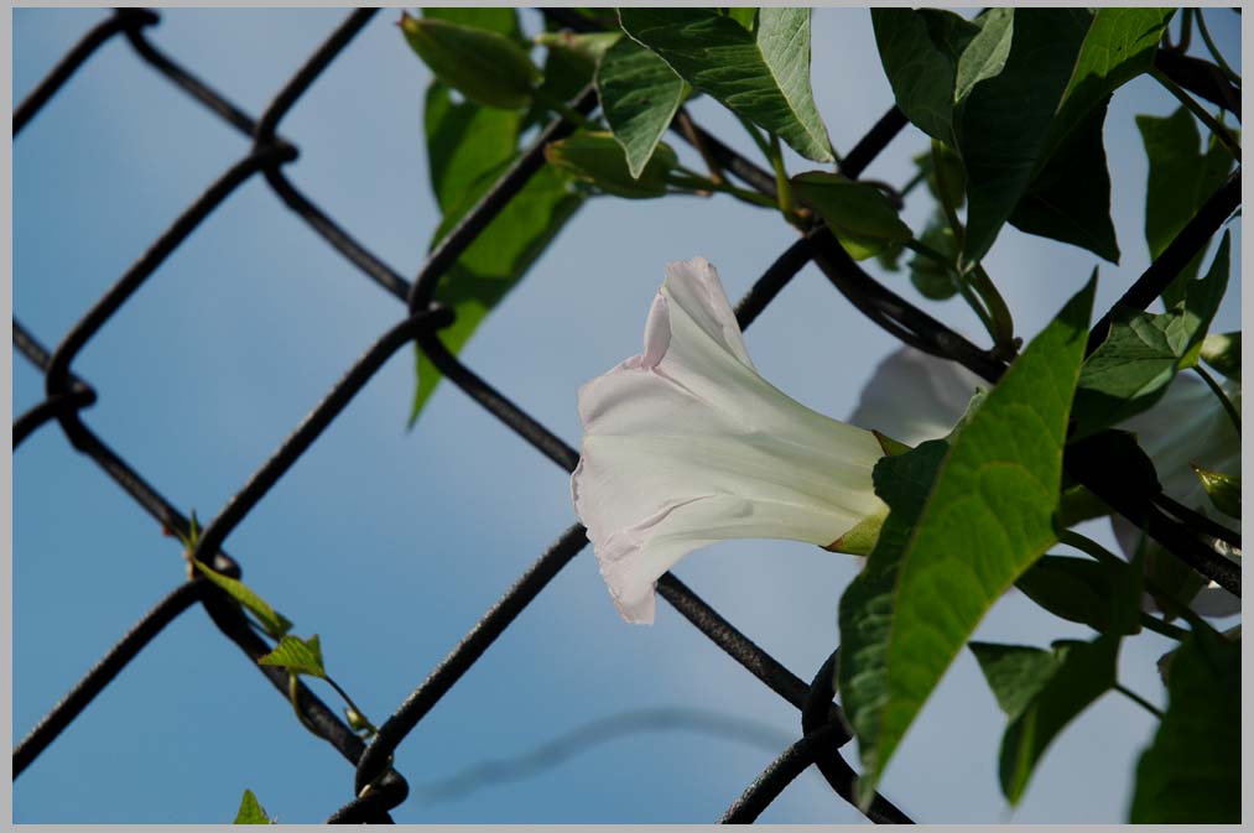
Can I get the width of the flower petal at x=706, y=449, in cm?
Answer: 4.6 cm or so.
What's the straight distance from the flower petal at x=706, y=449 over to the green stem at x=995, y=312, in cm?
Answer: Somewhere around 5.9 cm.
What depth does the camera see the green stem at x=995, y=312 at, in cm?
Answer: That's 33.1 cm.
